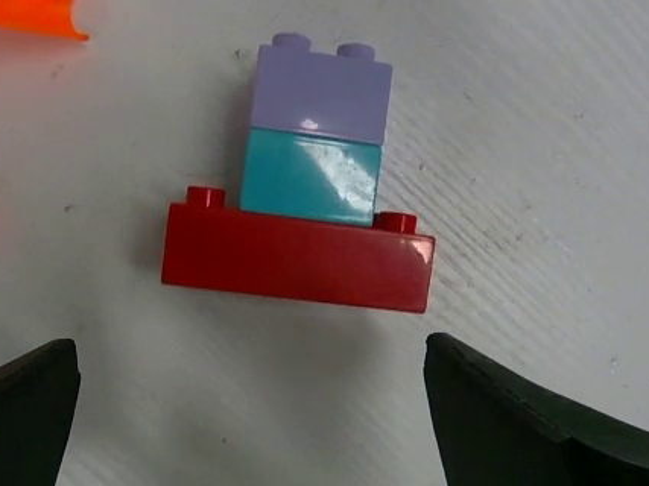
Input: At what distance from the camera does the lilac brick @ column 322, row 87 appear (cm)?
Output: Roughly 14.1 centimeters.
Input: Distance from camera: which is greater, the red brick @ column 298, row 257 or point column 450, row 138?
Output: That would be point column 450, row 138.
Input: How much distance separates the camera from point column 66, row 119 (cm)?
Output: Point column 66, row 119 sits about 16.0 centimeters away.
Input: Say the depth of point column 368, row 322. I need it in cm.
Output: Point column 368, row 322 sits about 17.8 centimeters away.
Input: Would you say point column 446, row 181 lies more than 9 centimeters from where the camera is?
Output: Yep
